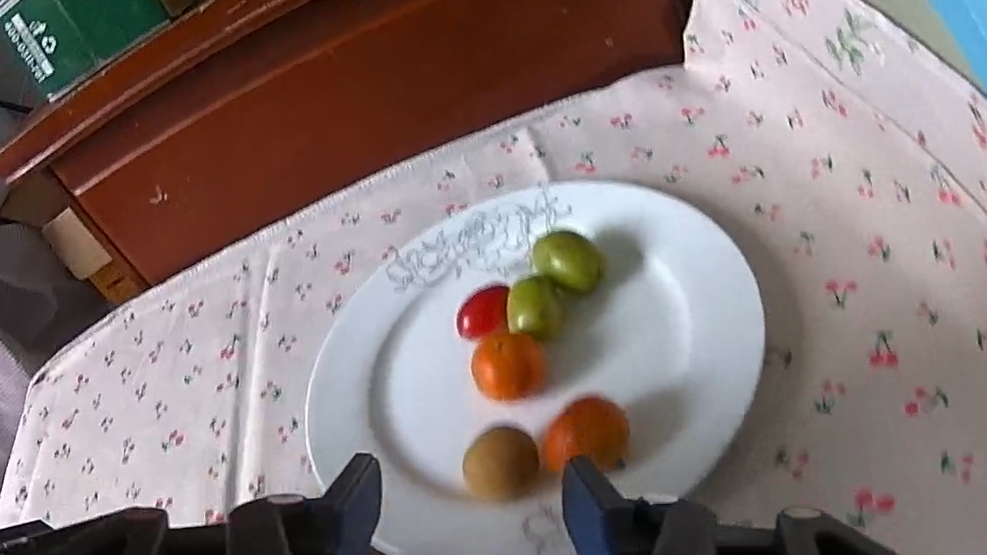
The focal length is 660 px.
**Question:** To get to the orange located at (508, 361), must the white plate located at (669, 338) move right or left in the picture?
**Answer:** left

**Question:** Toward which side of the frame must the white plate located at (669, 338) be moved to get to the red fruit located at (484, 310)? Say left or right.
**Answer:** left

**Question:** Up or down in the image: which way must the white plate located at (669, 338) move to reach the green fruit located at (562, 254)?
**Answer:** up

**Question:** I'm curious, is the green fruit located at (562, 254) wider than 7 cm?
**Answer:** no

